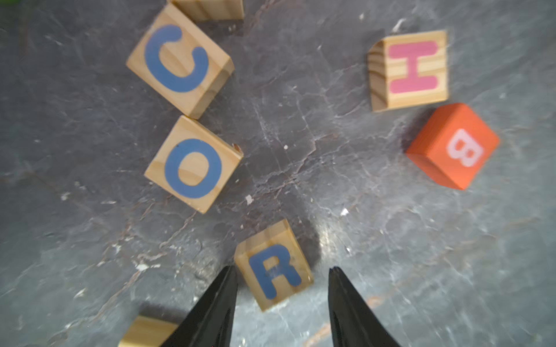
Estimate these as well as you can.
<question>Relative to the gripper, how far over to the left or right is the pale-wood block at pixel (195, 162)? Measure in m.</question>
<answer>0.036 metres left</answer>
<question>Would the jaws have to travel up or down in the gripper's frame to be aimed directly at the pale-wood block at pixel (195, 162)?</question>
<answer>up</answer>
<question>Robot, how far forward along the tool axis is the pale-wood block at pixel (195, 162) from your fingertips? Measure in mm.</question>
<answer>13 millimetres</answer>
